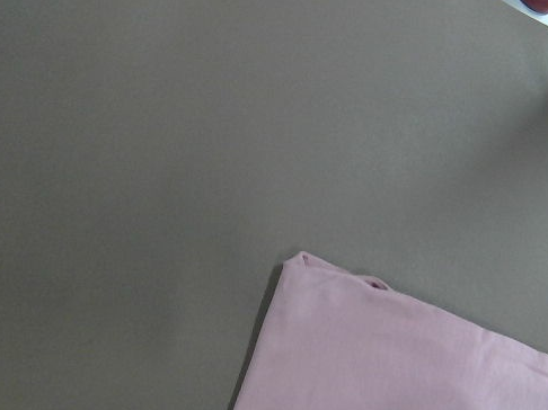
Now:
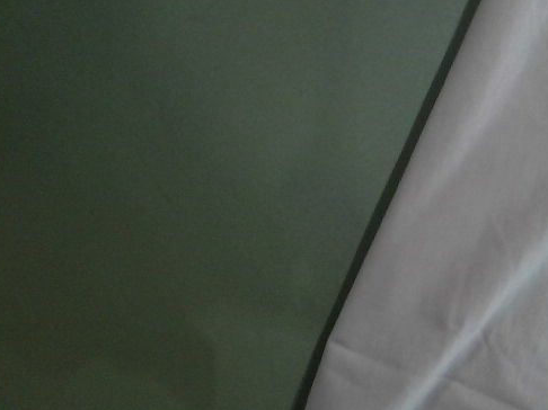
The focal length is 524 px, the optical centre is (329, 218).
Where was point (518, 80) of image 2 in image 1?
out of view
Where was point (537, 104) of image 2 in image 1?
out of view
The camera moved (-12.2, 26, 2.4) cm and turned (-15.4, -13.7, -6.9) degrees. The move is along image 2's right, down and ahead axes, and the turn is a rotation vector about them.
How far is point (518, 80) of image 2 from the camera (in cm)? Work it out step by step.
Same point in image 1: out of view, so can't triangulate
Depth: about 21.2 cm
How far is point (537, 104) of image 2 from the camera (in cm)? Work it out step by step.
Same point in image 1: out of view, so can't triangulate
Depth: about 21.4 cm
